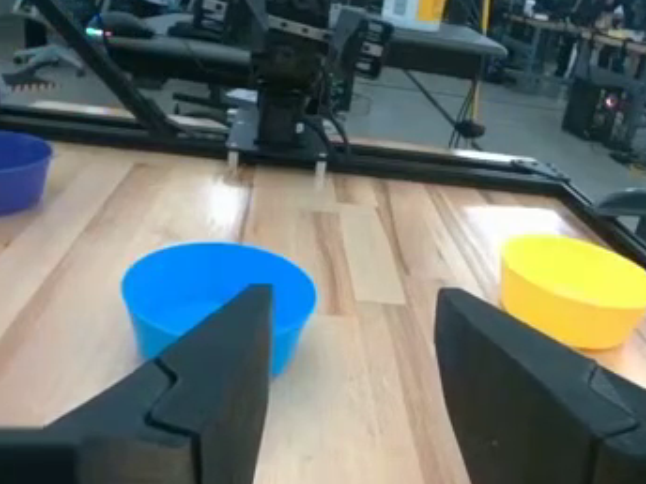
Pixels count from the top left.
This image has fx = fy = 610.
Quick one: lateral offset from the jaws to the bowl at (x=190, y=276)? No need to be exact. Answer in a sentence. The side-to-side move that centers the gripper on the bowl at (x=190, y=276) is 92 millimetres left.
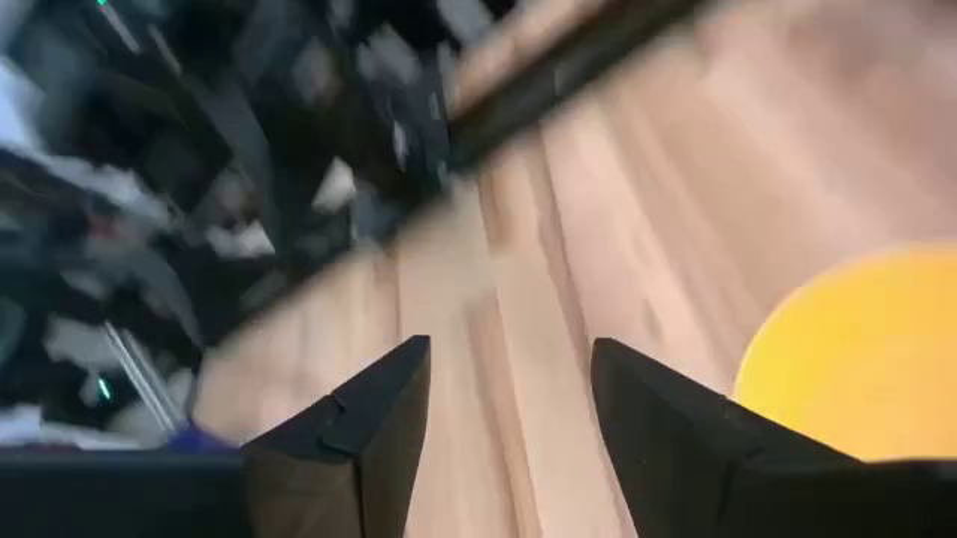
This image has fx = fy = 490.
Quick one: lateral offset from the jaws to the yellow bowl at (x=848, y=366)? No need to be exact. Answer in a sentence. The side-to-side move that centers the gripper on the yellow bowl is 125 millimetres right.
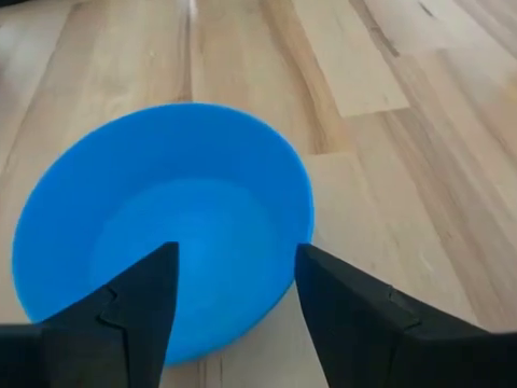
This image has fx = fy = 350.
Quick one: lateral offset from the jaws to the light blue bowl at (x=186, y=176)? No need to be exact. Answer in a sentence. The side-to-side move that centers the gripper on the light blue bowl is 24 millimetres left.
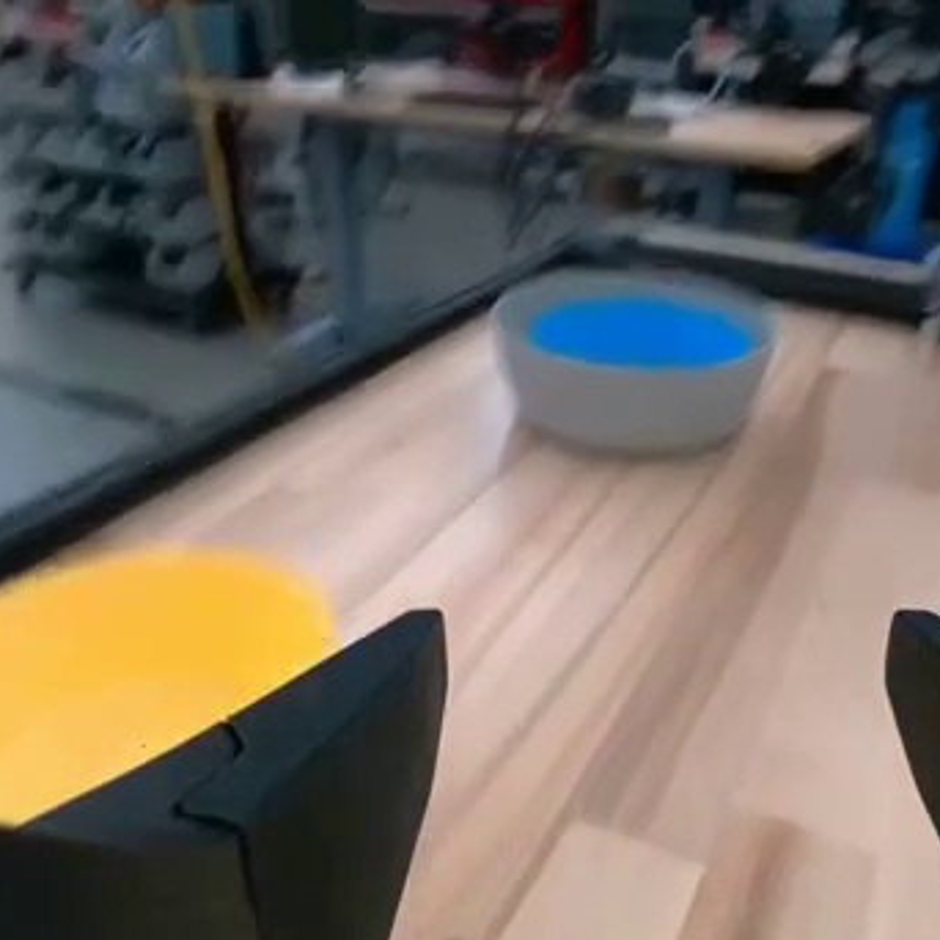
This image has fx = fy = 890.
Quick one: lateral offset from the jaws to the yellow bowl at (x=119, y=650)? No need to be exact. Answer in a sentence. The side-to-side move that centers the gripper on the yellow bowl at (x=119, y=650) is 172 millimetres left.
